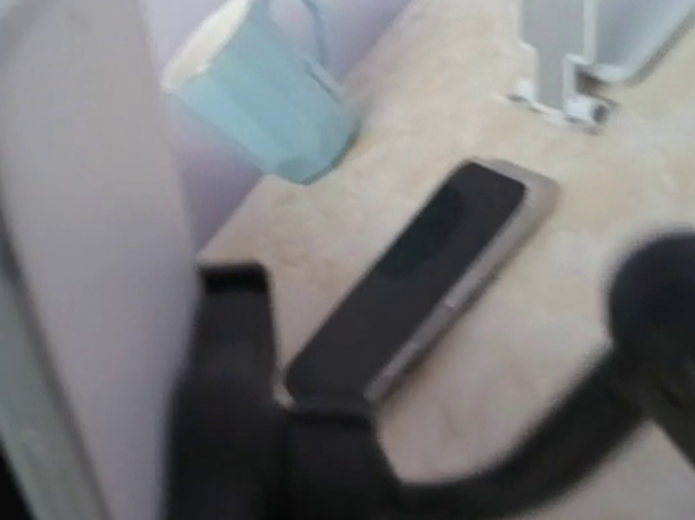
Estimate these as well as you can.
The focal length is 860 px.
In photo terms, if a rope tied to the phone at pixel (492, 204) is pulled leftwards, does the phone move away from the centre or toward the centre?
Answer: Toward the centre.
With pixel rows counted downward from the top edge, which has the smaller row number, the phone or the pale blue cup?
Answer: The pale blue cup.
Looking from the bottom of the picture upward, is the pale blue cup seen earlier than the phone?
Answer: No.
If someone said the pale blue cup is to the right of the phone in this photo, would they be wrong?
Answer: Yes.
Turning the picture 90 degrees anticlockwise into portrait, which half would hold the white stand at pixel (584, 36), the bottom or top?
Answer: Top.
